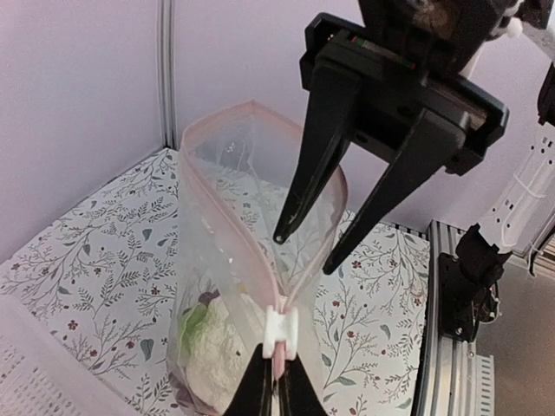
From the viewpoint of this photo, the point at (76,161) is 21in away.
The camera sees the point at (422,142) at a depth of 4in.
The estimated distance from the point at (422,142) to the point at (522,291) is 25in.
